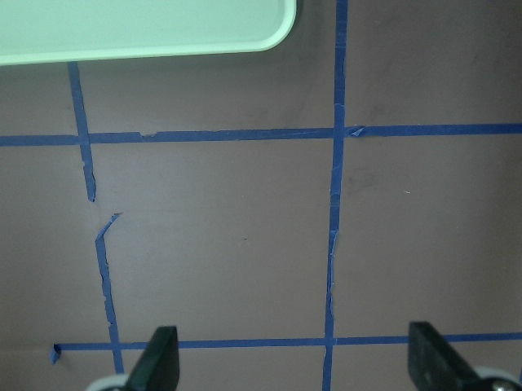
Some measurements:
the mint-green tray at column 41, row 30 offset from fingertips: 209 millimeters left / 186 millimeters up / 190 millimeters forward
